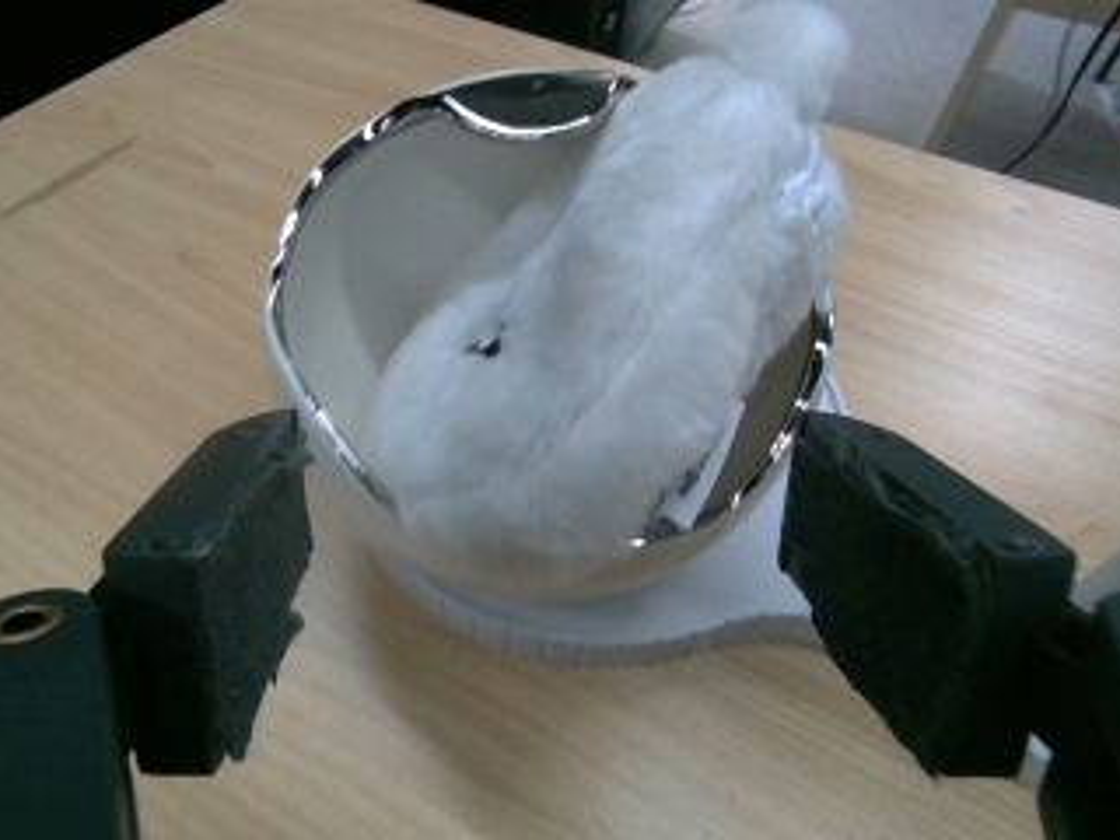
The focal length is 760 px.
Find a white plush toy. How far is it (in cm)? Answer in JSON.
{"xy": [572, 372], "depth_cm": 12.0}
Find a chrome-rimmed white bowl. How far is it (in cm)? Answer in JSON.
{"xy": [418, 183], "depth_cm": 20.7}
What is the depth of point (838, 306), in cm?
30.0
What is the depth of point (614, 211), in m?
0.126
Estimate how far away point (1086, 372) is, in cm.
27.7
